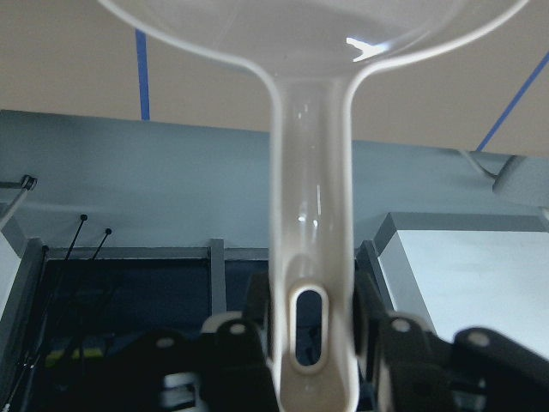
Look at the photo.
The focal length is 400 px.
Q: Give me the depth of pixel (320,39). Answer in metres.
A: The camera is 0.184 m from pixel (320,39).
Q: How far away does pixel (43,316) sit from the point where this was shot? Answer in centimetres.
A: It's roughly 183.9 cm from the lens.
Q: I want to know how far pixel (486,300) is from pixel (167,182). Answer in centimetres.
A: That's roughly 137.5 cm.
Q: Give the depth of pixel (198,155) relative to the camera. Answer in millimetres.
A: I'd say 1523 mm.
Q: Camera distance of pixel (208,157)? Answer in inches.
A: About 60.5 in from the camera.
